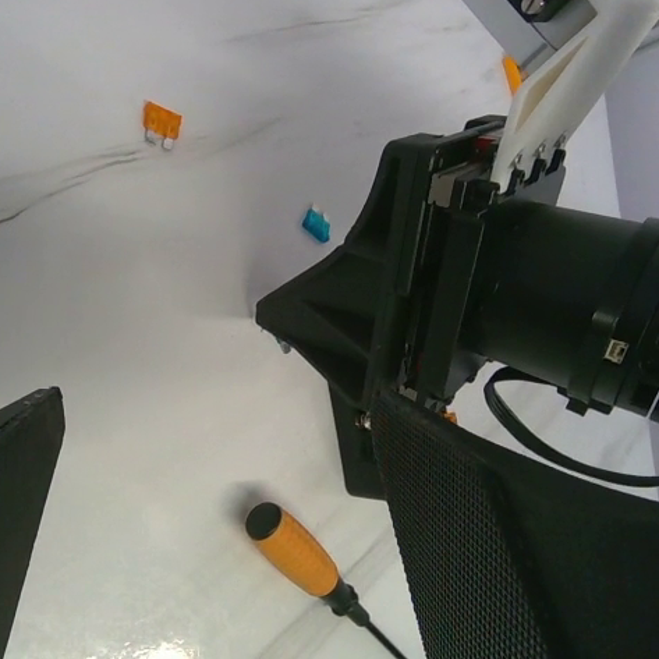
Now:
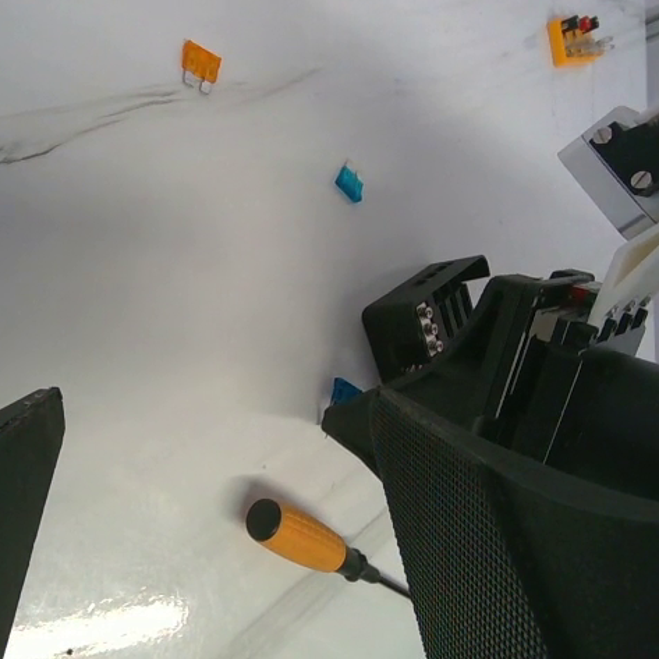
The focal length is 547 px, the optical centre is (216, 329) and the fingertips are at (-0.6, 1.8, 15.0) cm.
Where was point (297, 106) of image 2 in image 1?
[259, 155]
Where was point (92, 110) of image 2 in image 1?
[57, 174]
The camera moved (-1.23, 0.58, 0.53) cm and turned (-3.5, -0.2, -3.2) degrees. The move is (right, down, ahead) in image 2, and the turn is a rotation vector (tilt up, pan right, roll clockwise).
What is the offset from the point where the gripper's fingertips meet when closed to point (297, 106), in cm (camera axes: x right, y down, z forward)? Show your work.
Match in image 1: (259, 155)
Lens distortion: small
Without the rotation = (259, 155) rotated by (3.5, 0.2, 3.2) degrees = (273, 120)
Shift in x = 273 − 297 = -24 px
Pixels from centre = 273 − 216 = 57 px
Depth = (focal length × move right − pixels from centre × move ahead) ÷ shift = (547 × (-1.23) − 57 × 0.53) ÷ (-24) = (-672.81 − 30.21) ÷ (-24) = -703.02 ÷ (-24) = 29.3 cm
Right of the camera = (x − centre x) × depth ÷ focal length = (297 − 216) × 29.3 ÷ 547 = 4.3 cm
Down from the camera = (y − centre y) × depth ÷ focal length = (106 − 329) × 29.3 ÷ 547 = -11.9 cm
From the fingertips = (right, down, depth) − fingertips = (4.3, -11.9, 29.3) − (-0.6, 1.8, 15.0) = (4.9, -13.7, 14.3) cm
Between the fingers? no
